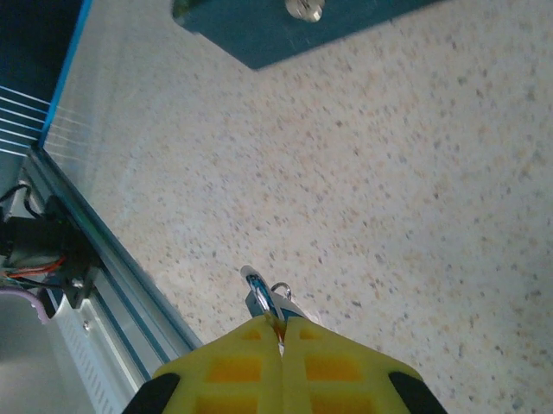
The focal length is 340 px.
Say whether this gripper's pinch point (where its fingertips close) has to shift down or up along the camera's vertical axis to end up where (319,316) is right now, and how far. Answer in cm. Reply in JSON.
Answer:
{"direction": "down", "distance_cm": 2.9}

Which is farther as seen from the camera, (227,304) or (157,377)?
(227,304)

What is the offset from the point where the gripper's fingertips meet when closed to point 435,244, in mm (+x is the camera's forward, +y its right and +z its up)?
(75, 77, 18)

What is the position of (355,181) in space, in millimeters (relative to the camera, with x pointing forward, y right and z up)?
(202, 46, 17)

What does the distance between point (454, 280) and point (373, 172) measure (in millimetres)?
71

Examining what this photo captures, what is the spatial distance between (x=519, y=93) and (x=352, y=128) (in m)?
0.085

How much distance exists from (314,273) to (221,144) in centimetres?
14.1

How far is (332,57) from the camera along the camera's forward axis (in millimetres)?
227

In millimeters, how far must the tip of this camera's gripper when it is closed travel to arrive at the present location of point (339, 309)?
110

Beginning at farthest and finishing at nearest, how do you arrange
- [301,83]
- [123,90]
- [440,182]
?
[123,90] → [301,83] → [440,182]

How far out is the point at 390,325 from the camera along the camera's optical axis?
175mm

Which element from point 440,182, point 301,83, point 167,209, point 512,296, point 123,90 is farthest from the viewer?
point 123,90

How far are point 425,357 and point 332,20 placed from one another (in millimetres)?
197

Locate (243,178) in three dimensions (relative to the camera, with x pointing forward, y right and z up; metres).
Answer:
(0.263, -0.027, 0.025)

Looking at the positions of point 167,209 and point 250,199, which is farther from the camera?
point 167,209

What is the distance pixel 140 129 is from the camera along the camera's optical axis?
1.245 ft

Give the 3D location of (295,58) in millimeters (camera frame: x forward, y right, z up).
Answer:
(248, 13, 112)

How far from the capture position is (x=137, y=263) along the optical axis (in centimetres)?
33.9

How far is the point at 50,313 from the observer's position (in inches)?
17.94

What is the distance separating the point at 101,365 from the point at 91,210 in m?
0.188

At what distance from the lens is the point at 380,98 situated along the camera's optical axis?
0.200m

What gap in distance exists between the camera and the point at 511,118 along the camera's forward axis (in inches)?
6.14

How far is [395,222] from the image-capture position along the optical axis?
0.183 meters

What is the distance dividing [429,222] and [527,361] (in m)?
0.070

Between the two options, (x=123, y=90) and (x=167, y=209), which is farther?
(x=123, y=90)

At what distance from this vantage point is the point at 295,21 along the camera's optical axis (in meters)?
0.210

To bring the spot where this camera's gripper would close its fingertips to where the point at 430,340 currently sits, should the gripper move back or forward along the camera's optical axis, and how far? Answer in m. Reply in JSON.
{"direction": "forward", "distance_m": 0.070}
